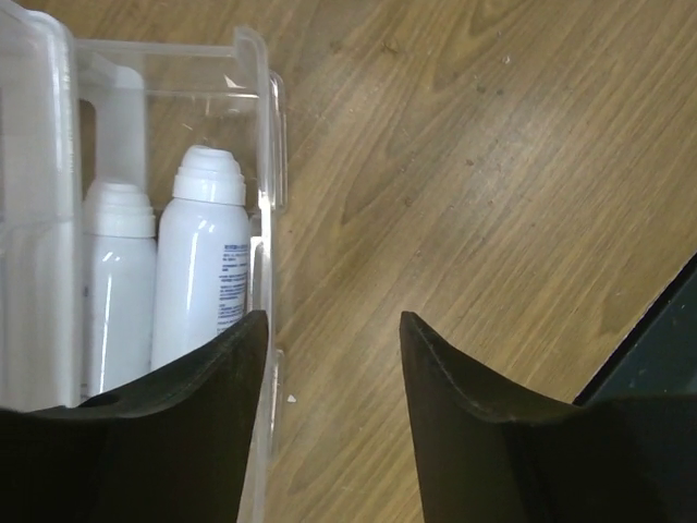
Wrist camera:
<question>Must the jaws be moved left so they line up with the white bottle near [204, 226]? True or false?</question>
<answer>true</answer>
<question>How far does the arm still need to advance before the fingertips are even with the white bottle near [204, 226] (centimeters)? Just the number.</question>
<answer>6.0</answer>
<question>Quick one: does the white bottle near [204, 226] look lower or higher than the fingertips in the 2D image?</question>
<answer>higher</answer>
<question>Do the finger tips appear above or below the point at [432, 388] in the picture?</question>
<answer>above</answer>
